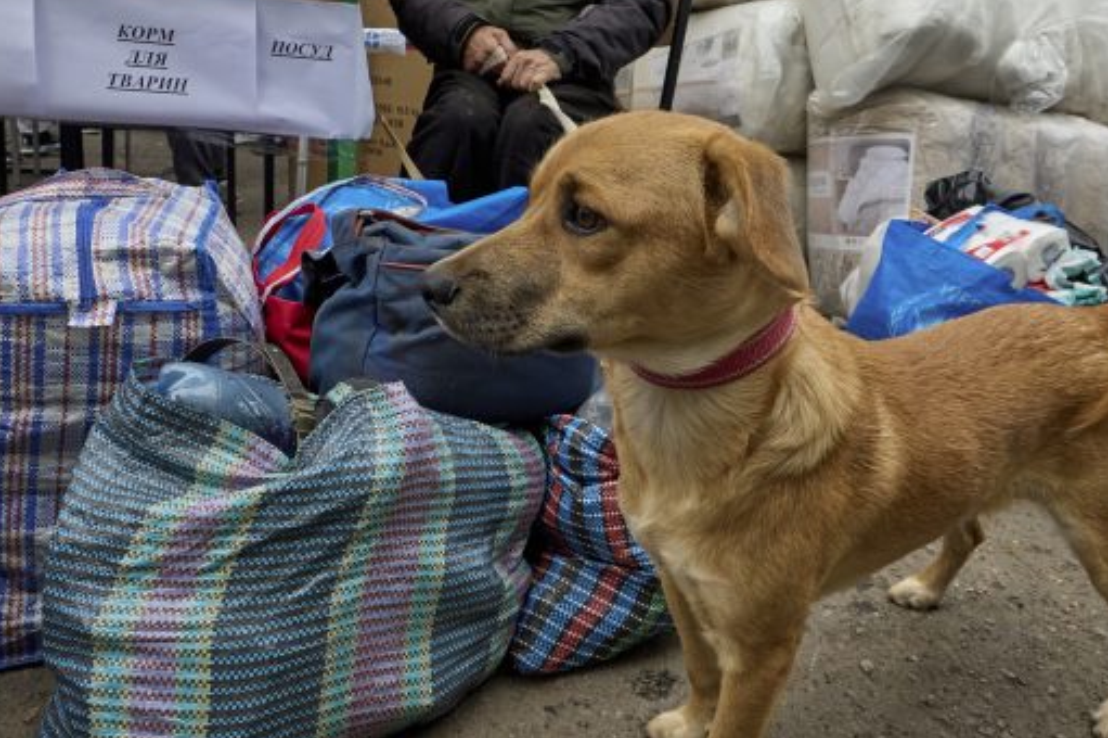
Calculate the distance from the plaid checkered tote bag at pixel (259,611) to the blue plastic bag at pixel (926,285). I need it in feet.
4.2 ft
Distance of the plaid checkered tote bag at pixel (259,611) from the lens? I need it in feet.
3.0 ft
